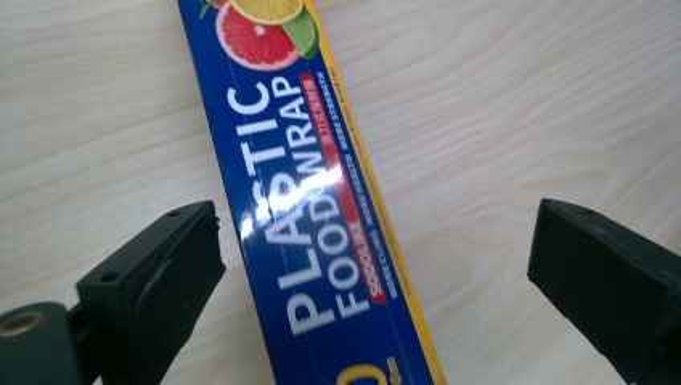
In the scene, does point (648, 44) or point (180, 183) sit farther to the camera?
point (648, 44)

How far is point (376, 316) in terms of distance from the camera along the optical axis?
11.0cm

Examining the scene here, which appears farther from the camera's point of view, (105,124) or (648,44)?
(648,44)

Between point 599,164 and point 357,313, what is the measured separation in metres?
0.205

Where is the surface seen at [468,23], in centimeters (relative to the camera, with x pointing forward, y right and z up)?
(22.6, 8.3, 11.1)

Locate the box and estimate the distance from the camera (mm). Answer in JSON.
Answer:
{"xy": [322, 217], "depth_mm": 114}

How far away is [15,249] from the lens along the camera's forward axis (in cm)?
13.5

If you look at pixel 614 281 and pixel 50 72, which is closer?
pixel 614 281

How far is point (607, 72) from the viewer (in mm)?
248

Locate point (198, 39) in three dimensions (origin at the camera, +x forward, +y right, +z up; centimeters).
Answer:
(12.2, -5.0, 5.4)

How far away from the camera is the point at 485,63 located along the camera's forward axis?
22.1 cm

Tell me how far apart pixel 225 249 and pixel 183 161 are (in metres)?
0.045

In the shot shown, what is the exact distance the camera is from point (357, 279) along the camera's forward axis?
0.111 meters

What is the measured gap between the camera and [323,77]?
0.424 feet

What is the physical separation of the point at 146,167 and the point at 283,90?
0.078 m

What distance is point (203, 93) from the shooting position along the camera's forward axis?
0.117 m

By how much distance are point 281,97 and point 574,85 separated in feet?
0.707

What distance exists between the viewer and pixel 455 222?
18.5cm
